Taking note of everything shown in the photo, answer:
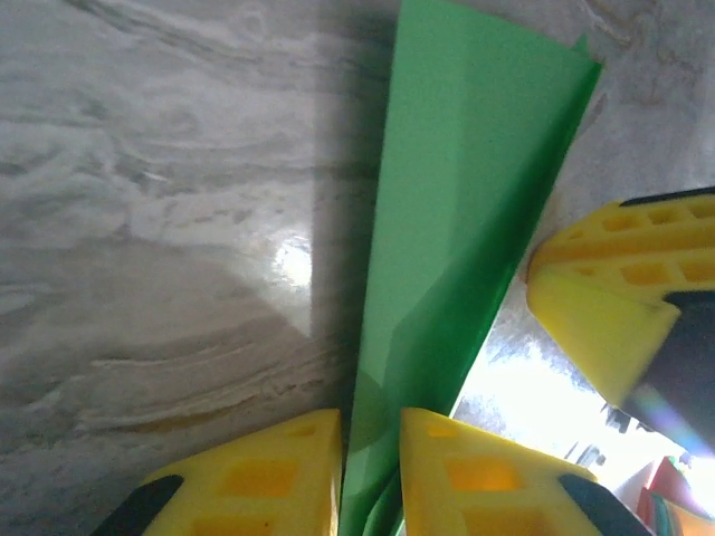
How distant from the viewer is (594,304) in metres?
0.113

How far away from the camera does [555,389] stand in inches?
7.99

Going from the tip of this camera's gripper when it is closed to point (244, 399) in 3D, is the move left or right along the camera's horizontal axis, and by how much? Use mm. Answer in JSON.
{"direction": "left", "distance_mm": 22}

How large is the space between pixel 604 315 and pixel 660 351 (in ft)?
0.047

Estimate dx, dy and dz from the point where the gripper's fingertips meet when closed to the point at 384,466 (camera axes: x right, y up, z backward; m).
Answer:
(0.004, -0.014, -0.016)

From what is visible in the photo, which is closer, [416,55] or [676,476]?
[416,55]

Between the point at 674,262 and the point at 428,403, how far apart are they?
7.3 centimetres

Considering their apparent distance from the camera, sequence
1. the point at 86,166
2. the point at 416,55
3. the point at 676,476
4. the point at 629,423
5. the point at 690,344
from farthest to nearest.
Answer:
the point at 676,476
the point at 629,423
the point at 690,344
the point at 416,55
the point at 86,166

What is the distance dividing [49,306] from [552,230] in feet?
0.444

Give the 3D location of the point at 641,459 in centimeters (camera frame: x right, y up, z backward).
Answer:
(34.3, -23.5, -53.4)

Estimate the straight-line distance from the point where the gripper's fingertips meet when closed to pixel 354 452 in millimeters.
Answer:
9

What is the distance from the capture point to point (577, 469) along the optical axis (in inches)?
2.57

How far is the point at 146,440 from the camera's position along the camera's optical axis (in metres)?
0.067

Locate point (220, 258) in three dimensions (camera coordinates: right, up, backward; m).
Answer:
(-0.021, 0.002, -0.066)

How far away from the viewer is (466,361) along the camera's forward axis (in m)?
0.123

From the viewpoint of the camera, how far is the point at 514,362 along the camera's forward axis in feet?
0.514

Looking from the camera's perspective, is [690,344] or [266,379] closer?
[266,379]

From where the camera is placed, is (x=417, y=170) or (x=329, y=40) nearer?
(x=329, y=40)

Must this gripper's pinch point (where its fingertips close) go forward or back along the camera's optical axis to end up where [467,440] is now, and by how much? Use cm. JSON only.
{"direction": "back", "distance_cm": 1.9}

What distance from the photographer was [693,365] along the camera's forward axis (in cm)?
10.2

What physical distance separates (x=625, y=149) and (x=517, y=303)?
0.077 m

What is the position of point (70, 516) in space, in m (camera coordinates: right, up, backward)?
(-0.042, -0.036, -0.063)

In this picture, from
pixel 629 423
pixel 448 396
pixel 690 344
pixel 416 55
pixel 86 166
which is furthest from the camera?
pixel 629 423

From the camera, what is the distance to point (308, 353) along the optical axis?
0.085 meters

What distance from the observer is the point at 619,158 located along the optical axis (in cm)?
16.2

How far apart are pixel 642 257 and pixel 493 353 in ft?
0.169

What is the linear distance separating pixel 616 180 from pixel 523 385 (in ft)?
0.285
